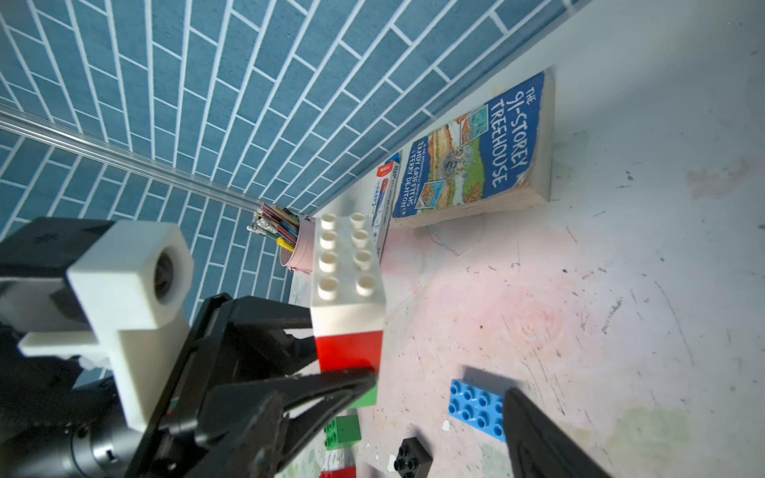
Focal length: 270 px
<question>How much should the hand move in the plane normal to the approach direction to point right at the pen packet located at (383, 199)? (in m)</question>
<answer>In the gripper frame, pointing the fingers straight at the pen packet located at (383, 199) calls for a shift of 0.009 m to the left and 0.057 m down.</answer>
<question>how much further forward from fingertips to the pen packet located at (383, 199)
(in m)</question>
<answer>The pen packet located at (383, 199) lies ahead of the gripper tips, along the gripper axis, by 0.404 m.</answer>
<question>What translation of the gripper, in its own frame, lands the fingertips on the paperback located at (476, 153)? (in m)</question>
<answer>For the tool tip to get to the paperback located at (476, 153), move it 0.103 m to the right, 0.038 m up and 0.269 m forward.</answer>
